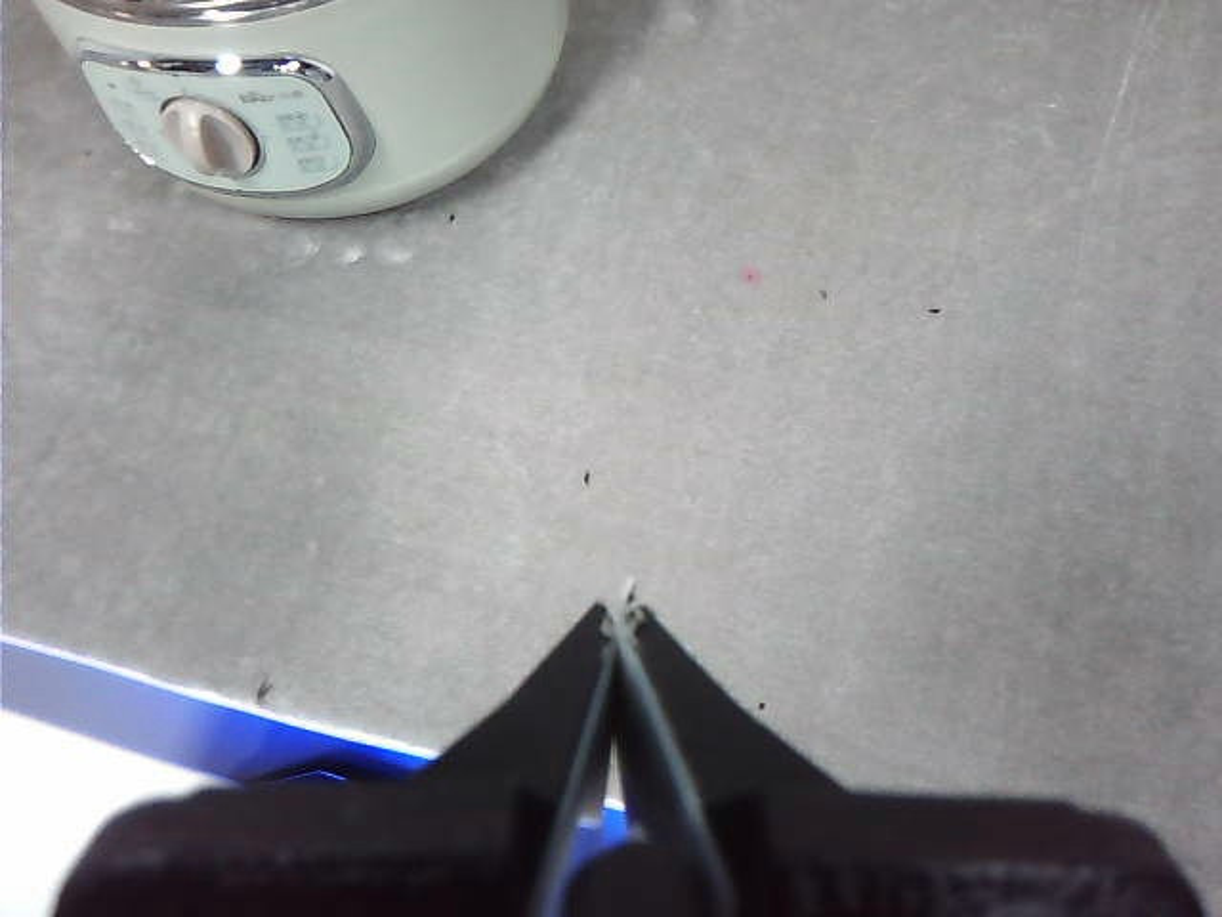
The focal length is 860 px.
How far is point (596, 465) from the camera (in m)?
0.39
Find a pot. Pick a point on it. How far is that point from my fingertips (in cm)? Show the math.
Where the fingertips would meet: pixel (625, 621), depth ≈ 13.4 cm
Pot: pixel (346, 94), depth ≈ 35.6 cm
Forward = object depth - fingertip depth = 35.6 - 13.4 = 22.2 cm
Right of the fingertips ≈ -11.5 cm
Down from the fingertips ≈ -17.5 cm
Total distance = sqrt(forward^2 + right^2 + down^2) = sqrt(22.2^2 + (-11.5)^2 + (-17.5)^2) = 30.5 cm
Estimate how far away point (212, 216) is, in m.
0.46
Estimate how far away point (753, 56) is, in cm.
48.0
